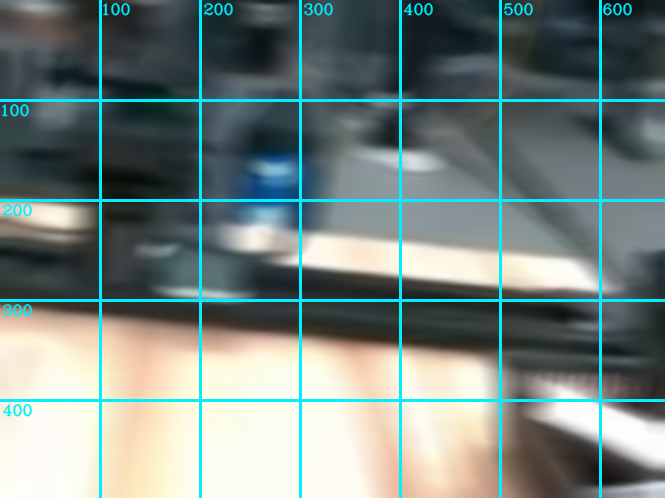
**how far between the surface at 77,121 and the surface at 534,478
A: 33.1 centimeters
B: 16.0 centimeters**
A

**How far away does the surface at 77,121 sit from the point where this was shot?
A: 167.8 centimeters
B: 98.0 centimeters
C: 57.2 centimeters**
C

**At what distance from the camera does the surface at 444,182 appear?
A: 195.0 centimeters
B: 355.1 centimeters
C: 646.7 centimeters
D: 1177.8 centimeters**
B

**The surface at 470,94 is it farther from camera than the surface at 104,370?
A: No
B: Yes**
B

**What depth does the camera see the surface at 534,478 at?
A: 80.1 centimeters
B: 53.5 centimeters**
B

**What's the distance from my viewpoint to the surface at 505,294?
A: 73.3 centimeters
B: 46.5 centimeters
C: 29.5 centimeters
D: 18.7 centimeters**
A

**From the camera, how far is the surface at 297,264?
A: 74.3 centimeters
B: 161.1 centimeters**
A

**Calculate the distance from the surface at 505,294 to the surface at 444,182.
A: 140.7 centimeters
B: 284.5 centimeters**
B

